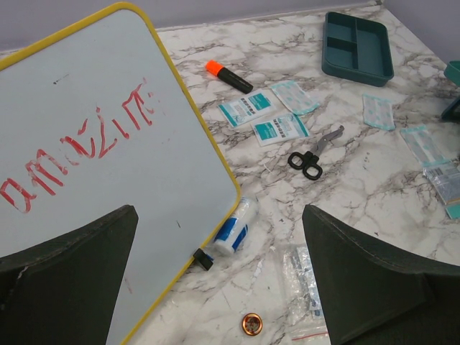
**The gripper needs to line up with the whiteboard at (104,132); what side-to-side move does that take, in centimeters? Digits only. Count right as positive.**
-11.3

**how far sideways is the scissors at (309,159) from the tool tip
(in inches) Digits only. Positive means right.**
5.5

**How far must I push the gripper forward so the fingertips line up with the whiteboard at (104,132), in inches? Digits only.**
4.7

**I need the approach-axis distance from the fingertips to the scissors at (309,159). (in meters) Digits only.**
0.254

